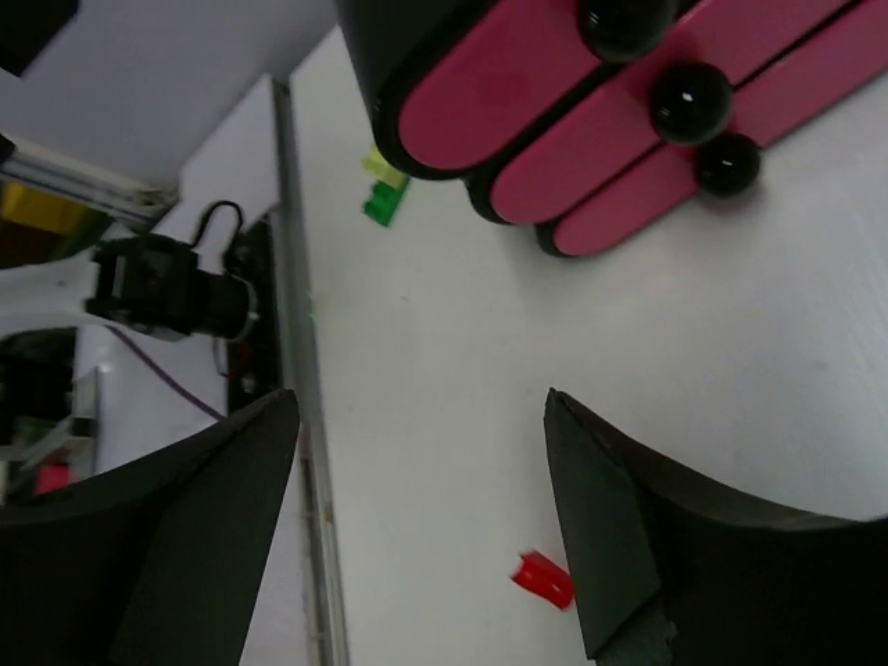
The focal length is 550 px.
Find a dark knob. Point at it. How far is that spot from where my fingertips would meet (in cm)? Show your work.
Where the fingertips would meet: at (421, 401), depth ≈ 14.9 cm
Dark knob: at (691, 96), depth ≈ 20.3 cm
Forward = object depth − fingertip depth = 20.3 − 14.9 = 5.4 cm
Right of the fingertips ≈ 9.9 cm
Down from the fingertips ≈ -10.9 cm
Total distance = √(forward² + right² + down²) = √(5.4² + 9.9² + (-10.9)²) = 15.7 cm
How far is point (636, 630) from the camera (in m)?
0.082
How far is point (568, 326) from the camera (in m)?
0.334
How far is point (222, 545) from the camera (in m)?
0.099
